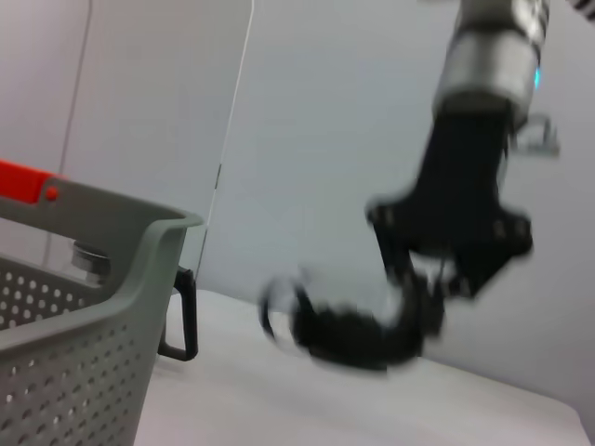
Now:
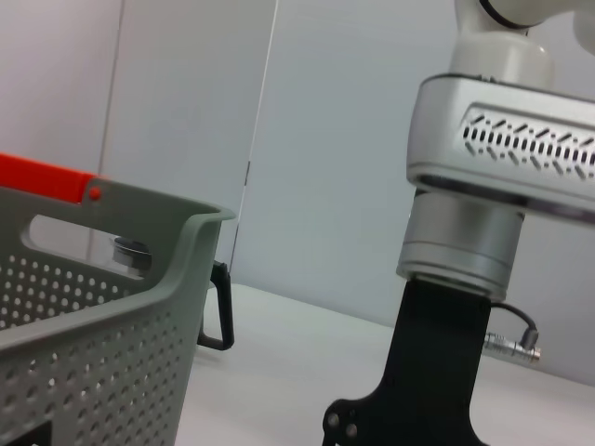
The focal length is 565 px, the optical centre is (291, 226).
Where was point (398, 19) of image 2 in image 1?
[375, 28]
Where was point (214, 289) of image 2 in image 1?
[178, 296]
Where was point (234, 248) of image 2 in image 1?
[202, 253]
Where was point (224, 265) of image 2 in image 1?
[190, 271]
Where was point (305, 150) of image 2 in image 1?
[277, 155]
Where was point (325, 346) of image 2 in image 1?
[293, 357]
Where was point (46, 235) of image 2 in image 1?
[0, 236]
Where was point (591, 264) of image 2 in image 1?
[559, 279]
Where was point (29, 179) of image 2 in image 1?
out of view
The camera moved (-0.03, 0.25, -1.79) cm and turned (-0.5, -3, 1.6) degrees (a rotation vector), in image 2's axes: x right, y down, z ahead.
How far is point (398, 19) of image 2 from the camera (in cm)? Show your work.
Match in image 1: (375, 28)
Lens distortion: small
With the camera's turn undone = (375, 28) rotated by (0.5, 3, -1.6) degrees = (400, 18)
Disparity in x = 400 - 398 = 2 px, too small to triangulate
Estimated depth ≈ 86.3 cm
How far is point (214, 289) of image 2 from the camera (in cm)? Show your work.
Match in image 1: (178, 296)
Lens distortion: small
With the camera's turn undone = (178, 296) rotated by (0.5, 3, -1.6) degrees = (210, 293)
Disparity in x = 210 - 214 = -4 px, too small to triangulate
Estimated depth ≈ 88.2 cm
